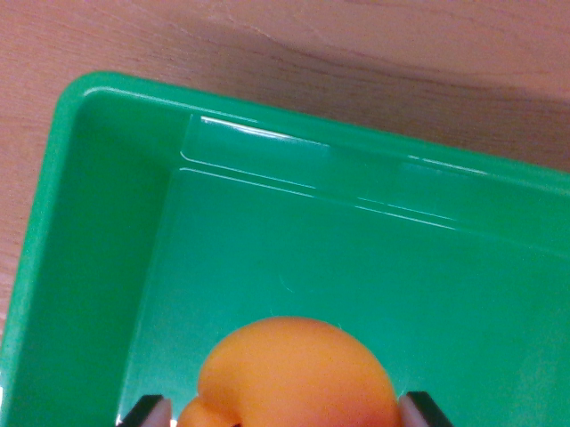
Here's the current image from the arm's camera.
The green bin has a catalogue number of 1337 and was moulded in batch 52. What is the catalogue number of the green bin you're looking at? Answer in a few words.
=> Catalogue number 1337
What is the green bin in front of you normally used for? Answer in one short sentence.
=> It is normally used for holding or storing things.
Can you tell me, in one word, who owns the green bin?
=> Unknown
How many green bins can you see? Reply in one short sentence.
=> I can see one green bin.
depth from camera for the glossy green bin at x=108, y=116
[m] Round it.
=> 0.29 meters
